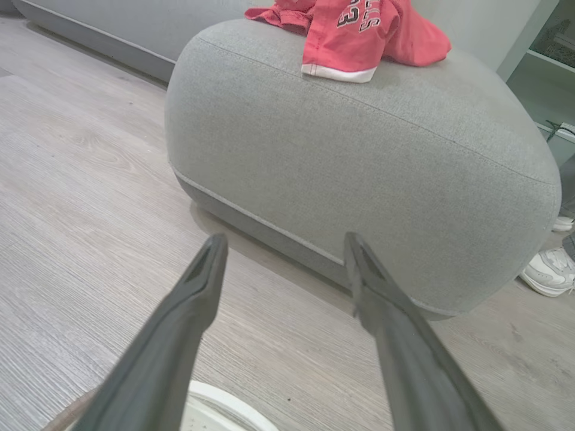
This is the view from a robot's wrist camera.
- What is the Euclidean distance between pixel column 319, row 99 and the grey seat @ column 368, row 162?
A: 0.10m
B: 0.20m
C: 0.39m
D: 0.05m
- A
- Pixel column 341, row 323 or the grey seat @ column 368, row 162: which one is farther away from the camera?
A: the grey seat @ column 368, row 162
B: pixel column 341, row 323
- B
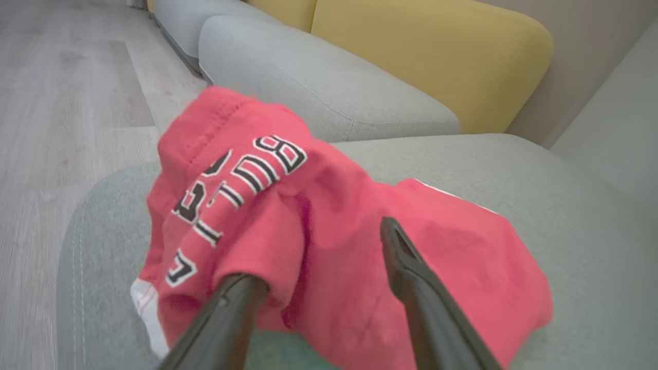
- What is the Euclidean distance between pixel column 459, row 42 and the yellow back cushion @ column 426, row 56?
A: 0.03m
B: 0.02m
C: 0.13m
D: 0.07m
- C
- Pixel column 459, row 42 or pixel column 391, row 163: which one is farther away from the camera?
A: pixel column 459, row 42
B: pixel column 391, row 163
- A
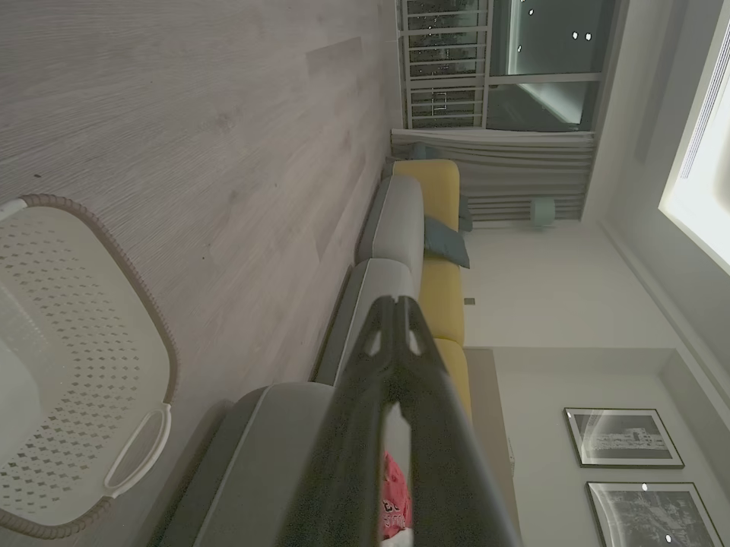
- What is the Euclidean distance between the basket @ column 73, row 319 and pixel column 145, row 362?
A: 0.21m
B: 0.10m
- B
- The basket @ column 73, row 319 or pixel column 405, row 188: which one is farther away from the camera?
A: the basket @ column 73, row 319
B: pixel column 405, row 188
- B
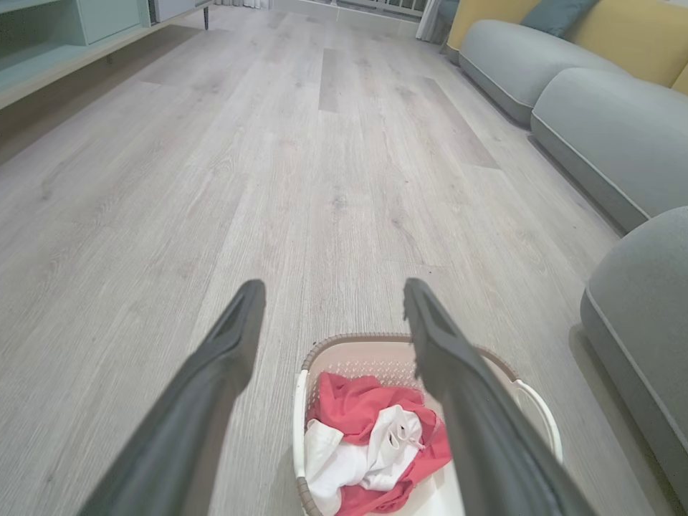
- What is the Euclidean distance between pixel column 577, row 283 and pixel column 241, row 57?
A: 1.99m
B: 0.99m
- A
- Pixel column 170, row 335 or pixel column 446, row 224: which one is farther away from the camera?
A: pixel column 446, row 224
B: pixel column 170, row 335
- A
